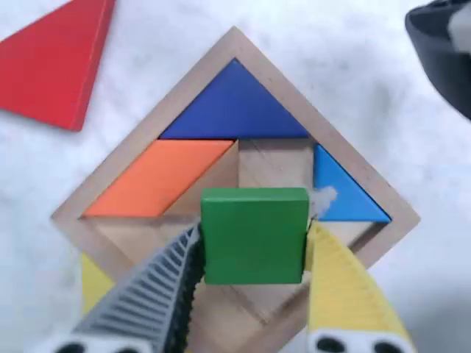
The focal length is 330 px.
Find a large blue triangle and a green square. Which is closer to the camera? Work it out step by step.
Large blue triangle: pixel (234, 108), depth ≈ 15.1 cm
Green square: pixel (254, 227), depth ≈ 11.4 cm
Compare the depths: 11.4 < 15.1
Closer: green square
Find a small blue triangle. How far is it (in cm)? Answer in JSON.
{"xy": [354, 205], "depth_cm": 15.5}
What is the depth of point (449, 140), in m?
0.16
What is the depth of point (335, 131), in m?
0.15
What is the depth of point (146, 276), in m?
0.10
